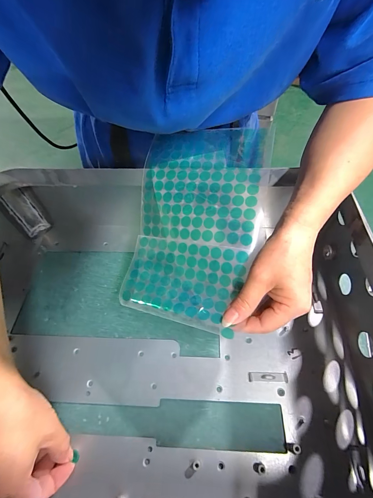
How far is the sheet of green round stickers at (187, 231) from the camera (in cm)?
27.3
